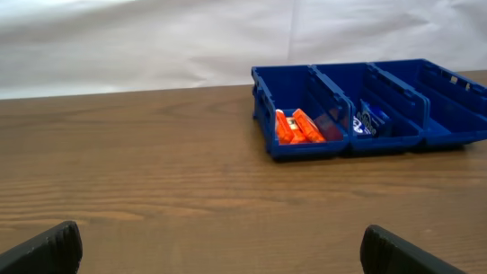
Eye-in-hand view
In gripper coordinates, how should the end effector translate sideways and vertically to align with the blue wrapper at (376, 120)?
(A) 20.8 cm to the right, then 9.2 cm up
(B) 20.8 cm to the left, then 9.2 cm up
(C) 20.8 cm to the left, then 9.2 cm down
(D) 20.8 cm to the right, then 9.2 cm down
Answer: (D) 20.8 cm to the right, then 9.2 cm down
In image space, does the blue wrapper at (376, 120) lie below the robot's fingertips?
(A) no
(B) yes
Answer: (A) no
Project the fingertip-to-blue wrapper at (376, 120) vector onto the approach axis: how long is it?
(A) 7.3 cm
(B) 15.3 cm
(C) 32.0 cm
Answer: (C) 32.0 cm
